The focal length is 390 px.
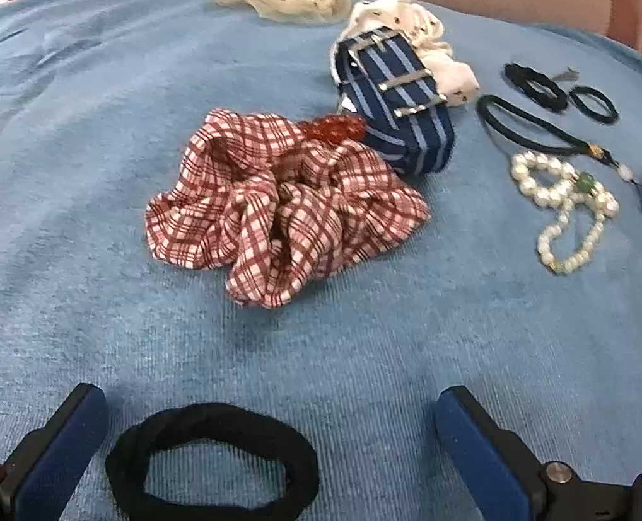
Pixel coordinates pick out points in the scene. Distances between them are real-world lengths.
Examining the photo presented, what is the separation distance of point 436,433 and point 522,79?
266 mm

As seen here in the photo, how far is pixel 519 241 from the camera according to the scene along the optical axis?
15.3 cm

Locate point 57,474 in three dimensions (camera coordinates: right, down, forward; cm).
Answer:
(-5.7, 4.8, 6.1)

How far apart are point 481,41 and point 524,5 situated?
0.765 ft

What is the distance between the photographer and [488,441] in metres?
0.08

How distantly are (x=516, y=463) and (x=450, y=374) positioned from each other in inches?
1.87

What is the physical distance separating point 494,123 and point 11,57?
1.262 ft

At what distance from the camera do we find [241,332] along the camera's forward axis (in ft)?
0.38

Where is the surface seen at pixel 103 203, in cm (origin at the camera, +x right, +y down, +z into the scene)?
(-8.6, -2.4, 13.6)

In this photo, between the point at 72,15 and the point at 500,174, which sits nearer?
the point at 500,174

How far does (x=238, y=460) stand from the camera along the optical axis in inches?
3.57

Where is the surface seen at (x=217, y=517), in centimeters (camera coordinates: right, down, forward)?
(-2.3, 6.1, 7.5)

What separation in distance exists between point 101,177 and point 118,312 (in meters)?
0.07

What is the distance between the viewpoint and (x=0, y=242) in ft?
0.39

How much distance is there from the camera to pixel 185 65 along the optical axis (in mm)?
202

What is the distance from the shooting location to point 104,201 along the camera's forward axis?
13.7 centimetres

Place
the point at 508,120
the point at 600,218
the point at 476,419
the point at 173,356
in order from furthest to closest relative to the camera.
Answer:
the point at 508,120, the point at 600,218, the point at 173,356, the point at 476,419

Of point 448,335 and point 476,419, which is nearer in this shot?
point 476,419

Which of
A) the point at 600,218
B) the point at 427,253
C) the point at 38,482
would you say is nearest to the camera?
the point at 38,482

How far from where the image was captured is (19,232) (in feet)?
0.41

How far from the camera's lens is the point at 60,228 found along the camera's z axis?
12.7 cm

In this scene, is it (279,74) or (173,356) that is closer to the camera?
(173,356)

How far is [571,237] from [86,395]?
20.6 centimetres
